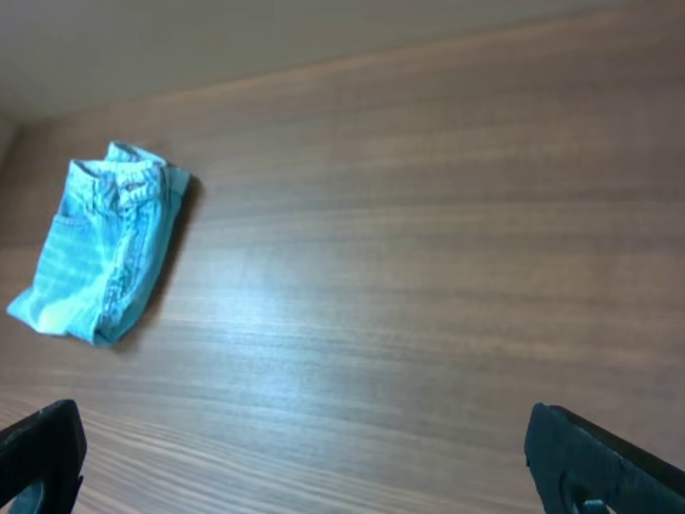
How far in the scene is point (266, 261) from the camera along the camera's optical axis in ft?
1.800

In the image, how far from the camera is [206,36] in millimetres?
620

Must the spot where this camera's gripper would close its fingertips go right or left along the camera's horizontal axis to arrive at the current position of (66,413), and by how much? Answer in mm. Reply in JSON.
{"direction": "left", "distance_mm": 47}

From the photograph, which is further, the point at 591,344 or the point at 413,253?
the point at 413,253

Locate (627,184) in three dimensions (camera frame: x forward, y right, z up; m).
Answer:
(0.438, 0.260, 0.066)

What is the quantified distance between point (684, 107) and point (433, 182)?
0.773 ft

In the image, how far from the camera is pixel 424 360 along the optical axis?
1.450ft

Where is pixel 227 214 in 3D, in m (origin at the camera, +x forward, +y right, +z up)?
(0.597, -0.151, 0.055)

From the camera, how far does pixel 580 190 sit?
17.73 inches

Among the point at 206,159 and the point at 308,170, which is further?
the point at 206,159

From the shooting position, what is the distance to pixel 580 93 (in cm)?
48.7

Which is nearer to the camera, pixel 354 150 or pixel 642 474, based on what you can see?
pixel 642 474

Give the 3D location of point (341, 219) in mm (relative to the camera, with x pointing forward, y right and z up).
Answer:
(532, -2, 43)

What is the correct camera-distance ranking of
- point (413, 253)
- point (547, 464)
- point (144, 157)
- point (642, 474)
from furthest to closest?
point (144, 157)
point (413, 253)
point (547, 464)
point (642, 474)

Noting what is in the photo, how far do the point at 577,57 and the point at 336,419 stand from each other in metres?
0.452

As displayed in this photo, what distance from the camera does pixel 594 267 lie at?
421mm

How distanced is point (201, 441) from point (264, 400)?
86mm

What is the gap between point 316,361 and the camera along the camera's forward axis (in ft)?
1.573

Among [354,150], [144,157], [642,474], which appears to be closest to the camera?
[642,474]

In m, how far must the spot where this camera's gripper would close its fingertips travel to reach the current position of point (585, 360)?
0.371

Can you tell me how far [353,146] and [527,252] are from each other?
0.784ft

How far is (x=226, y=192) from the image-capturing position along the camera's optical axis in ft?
2.014

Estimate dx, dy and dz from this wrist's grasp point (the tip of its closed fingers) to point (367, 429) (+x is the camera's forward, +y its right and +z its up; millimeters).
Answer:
(343, 29, -127)

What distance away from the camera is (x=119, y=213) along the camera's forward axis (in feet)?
1.975

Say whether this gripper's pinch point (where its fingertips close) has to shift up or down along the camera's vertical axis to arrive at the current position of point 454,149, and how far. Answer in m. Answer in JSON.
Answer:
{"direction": "up", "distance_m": 0.153}

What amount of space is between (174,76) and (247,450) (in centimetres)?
56.1

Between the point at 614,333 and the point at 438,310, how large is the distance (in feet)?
0.478
